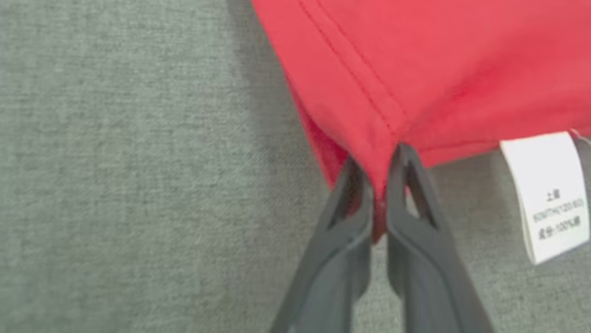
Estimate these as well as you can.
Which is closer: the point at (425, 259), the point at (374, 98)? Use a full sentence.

In the depth comparison of the point at (425, 259) and the point at (374, 98), the closer one is the point at (425, 259).

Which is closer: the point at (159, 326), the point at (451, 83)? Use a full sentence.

In the depth comparison of the point at (159, 326) and the point at (451, 83), the closer one is the point at (159, 326).

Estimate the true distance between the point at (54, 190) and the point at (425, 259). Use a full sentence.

distance from the point at (54, 190) to the point at (425, 259) is roughly 9.0 centimetres

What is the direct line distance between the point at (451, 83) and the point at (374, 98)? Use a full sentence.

distance from the point at (451, 83) to the point at (374, 98) is roughly 3.0 centimetres

